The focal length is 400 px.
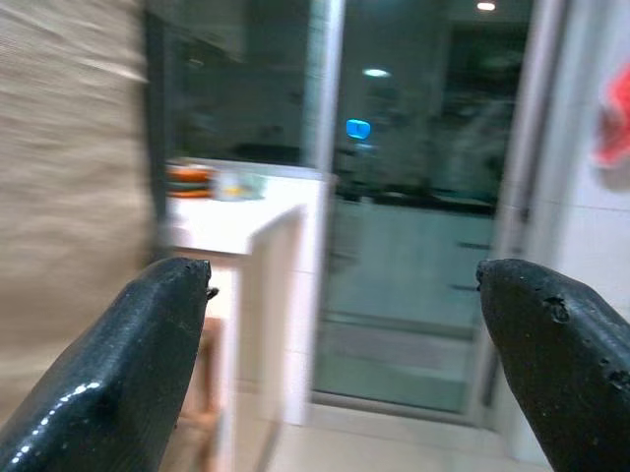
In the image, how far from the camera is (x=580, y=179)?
96.0 centimetres

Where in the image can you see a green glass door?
(414, 216)

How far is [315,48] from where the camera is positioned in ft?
3.515

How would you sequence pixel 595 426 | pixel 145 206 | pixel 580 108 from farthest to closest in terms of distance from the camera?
pixel 580 108
pixel 145 206
pixel 595 426

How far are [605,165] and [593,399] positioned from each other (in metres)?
1.092

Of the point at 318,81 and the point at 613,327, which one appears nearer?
the point at 613,327

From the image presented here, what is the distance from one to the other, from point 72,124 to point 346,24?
99.5 centimetres

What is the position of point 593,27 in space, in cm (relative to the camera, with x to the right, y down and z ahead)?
(64.4, -47.4, 92.2)

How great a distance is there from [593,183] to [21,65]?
1105 millimetres

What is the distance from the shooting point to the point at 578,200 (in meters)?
0.969

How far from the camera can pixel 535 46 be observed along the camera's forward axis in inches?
40.49

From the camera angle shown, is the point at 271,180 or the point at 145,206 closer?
the point at 145,206

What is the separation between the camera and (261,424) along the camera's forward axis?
947 mm

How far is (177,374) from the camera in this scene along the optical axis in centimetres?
7.8

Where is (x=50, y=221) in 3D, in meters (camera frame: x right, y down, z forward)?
(-0.209, -0.007, 0.310)

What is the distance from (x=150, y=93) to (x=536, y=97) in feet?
3.311

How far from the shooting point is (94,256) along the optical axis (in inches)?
14.24

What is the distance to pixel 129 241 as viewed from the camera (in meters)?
0.412
